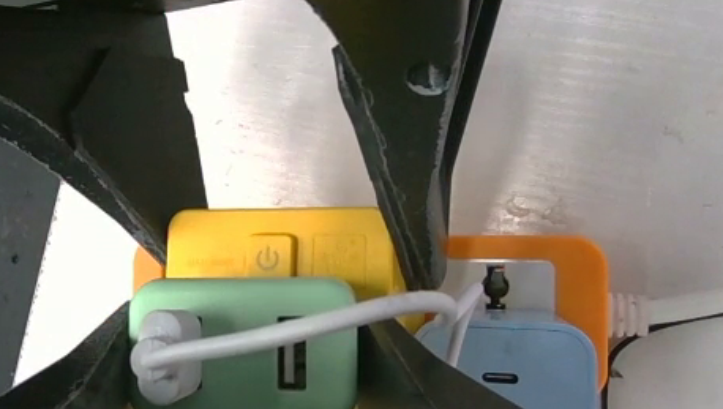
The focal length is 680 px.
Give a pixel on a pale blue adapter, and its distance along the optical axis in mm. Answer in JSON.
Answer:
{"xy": [524, 365], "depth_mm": 164}

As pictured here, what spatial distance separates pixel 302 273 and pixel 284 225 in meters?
0.013

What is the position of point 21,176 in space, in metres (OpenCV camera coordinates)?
(-0.156, -0.013, 0.295)

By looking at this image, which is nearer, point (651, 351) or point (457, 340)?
point (457, 340)

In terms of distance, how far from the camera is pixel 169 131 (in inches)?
7.39

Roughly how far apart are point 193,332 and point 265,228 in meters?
0.053

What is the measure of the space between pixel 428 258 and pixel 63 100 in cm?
9.3

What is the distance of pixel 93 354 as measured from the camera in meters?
0.104

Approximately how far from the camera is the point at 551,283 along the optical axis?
0.196m

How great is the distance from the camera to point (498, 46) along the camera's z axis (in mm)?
244

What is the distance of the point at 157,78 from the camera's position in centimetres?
18.4

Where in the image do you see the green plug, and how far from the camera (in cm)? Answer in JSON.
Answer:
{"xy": [247, 382], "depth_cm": 11.7}

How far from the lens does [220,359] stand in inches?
4.60

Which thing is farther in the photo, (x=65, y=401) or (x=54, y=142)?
(x=54, y=142)

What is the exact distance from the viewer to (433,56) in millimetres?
113

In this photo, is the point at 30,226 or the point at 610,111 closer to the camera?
the point at 610,111

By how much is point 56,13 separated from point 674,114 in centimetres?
18.5

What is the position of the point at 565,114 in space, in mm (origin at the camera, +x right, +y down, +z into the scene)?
(66, -29, 237)

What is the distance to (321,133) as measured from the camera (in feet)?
0.846
